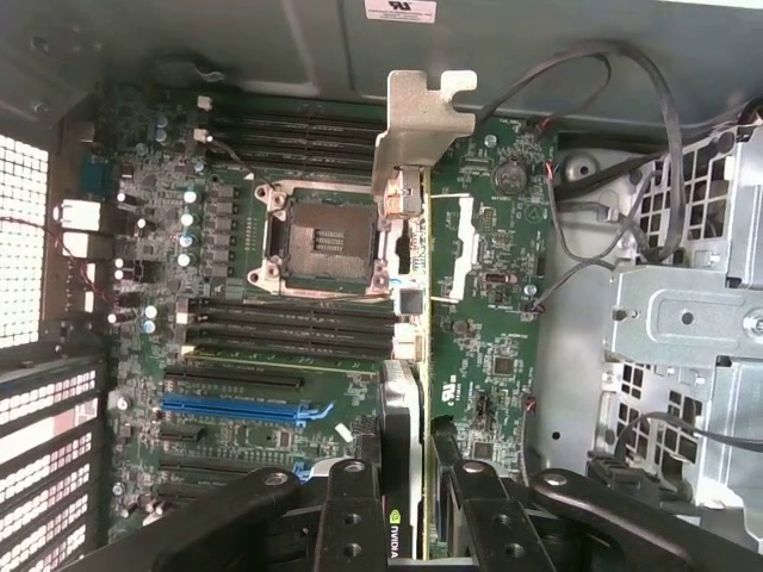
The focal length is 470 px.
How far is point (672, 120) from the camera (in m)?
0.220
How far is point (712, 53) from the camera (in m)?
0.206
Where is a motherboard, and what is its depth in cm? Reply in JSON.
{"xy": [268, 285], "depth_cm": 30.8}
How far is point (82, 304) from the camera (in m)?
0.299
